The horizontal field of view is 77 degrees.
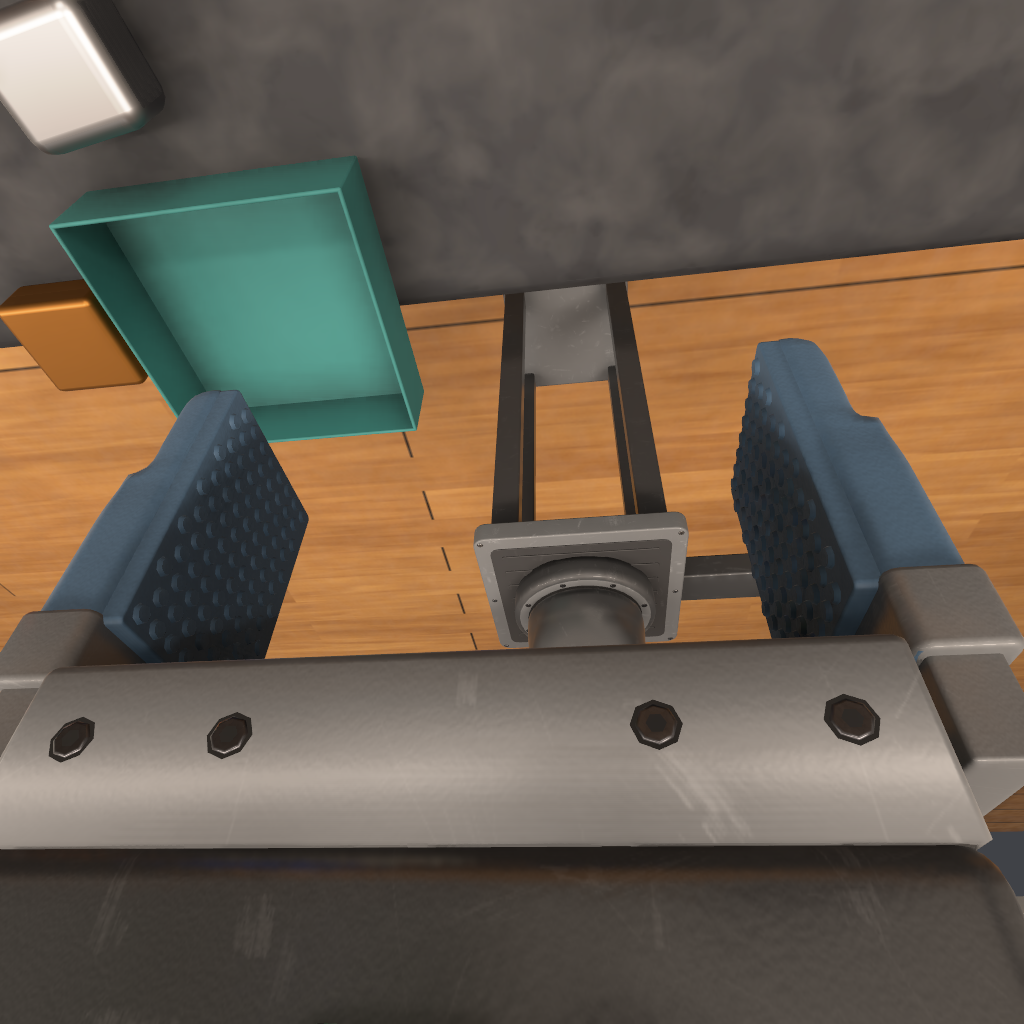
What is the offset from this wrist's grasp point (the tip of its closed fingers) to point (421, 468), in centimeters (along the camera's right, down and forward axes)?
(-24.9, -10.6, 164.7)

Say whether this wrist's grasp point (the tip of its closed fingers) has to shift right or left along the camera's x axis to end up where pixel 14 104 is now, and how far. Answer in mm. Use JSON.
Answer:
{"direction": "left", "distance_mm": 286}

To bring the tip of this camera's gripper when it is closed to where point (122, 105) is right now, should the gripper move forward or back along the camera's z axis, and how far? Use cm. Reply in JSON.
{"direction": "forward", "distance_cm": 24.2}

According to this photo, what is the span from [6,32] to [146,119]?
7.0 centimetres

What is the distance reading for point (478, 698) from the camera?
6.5 cm

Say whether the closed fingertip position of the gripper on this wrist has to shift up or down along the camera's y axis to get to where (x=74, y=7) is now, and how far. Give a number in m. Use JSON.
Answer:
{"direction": "up", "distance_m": 0.255}

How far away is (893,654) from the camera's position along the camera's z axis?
63 millimetres

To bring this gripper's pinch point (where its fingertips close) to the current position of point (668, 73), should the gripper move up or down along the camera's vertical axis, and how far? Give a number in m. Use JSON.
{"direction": "up", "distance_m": 0.256}

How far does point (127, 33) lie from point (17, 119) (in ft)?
0.271

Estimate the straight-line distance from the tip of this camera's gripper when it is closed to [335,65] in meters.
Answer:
0.388

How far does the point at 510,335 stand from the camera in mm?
802

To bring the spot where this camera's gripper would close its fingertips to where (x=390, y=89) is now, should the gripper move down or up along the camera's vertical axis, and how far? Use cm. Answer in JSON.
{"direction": "up", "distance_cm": 25.3}

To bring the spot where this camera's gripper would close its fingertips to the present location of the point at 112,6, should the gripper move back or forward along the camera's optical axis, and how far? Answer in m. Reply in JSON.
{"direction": "forward", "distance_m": 0.236}

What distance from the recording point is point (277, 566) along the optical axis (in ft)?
0.430

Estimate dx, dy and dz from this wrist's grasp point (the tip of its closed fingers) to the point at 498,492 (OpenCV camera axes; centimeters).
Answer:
(-1.1, -0.5, 49.2)

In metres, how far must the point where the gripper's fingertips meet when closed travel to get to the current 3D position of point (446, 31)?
0.372

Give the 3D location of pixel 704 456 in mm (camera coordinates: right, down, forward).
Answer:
(516, -149, 1717)

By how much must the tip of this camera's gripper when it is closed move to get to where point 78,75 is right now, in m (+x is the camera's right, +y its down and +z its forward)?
(-0.241, -0.231, 0.230)

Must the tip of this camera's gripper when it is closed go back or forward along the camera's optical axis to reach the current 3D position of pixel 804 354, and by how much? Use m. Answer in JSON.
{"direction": "back", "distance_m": 0.025}

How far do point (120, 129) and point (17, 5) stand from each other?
0.066 meters
